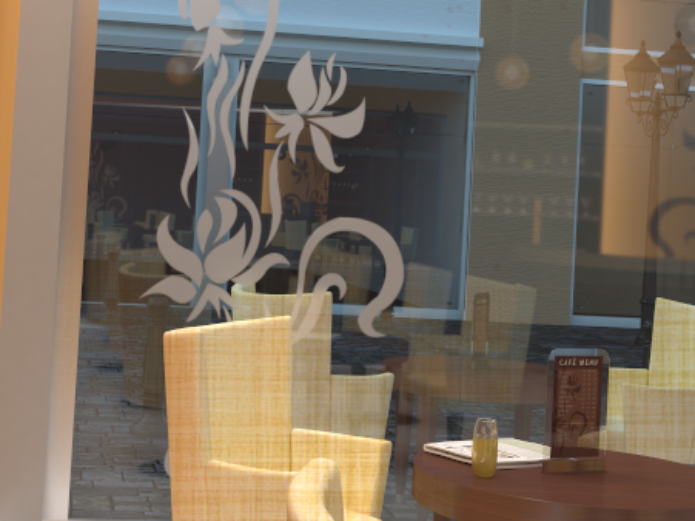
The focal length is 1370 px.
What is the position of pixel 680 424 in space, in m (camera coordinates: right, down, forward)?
(1.36, 0.67, 5.82)

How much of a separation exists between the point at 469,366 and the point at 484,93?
1105 mm

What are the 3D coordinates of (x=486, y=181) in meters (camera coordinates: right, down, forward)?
(0.56, -0.32, 5.60)

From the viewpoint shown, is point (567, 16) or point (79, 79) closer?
point (79, 79)

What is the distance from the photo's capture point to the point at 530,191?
5.64 meters

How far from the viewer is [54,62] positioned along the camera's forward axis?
16.8 feet

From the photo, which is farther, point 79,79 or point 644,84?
point 644,84

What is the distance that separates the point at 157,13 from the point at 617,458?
8.10 feet

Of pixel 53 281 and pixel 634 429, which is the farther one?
pixel 634 429

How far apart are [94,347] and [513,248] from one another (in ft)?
5.69

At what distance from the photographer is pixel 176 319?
5363 millimetres

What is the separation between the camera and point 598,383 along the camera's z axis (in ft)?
12.7

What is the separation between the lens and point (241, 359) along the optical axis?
420cm

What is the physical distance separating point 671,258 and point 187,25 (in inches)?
87.0

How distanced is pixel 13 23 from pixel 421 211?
1.84 m

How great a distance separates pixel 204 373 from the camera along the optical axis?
3650mm

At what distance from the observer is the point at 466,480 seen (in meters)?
3.63

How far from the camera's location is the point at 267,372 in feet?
13.9

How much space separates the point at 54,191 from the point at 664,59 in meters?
2.56

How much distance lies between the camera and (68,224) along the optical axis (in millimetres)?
5247

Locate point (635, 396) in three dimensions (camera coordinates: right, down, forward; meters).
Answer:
(1.17, 0.55, 5.77)
